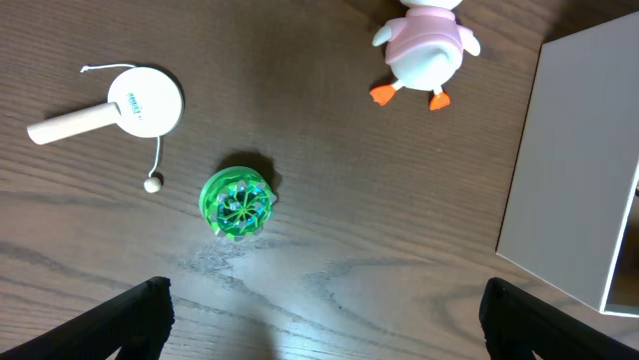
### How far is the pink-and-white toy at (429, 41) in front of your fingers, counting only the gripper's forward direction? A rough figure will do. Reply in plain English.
About 16 centimetres, forward only.

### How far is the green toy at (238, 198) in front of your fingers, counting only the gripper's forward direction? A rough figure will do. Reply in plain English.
About 13 centimetres, forward only.

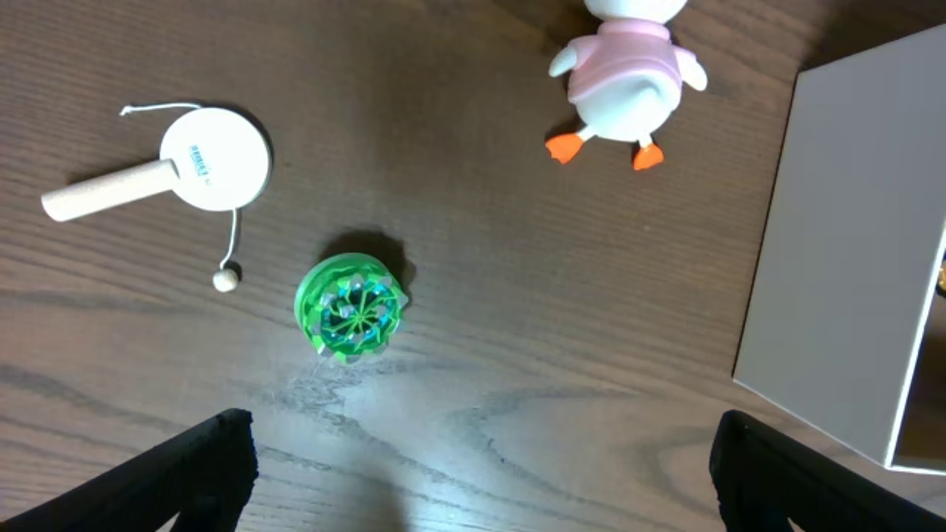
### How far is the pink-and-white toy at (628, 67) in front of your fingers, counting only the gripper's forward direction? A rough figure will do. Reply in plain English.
About 17 centimetres, forward only.

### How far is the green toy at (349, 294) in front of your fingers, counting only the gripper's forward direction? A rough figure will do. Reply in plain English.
About 13 centimetres, forward only.

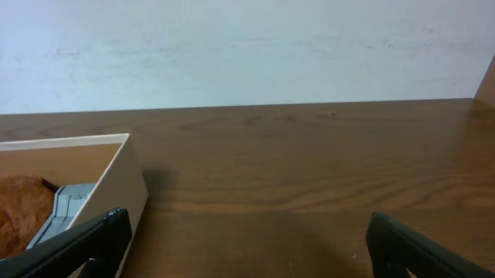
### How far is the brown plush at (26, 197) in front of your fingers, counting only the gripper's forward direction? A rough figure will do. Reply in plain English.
About 13 centimetres, forward only.

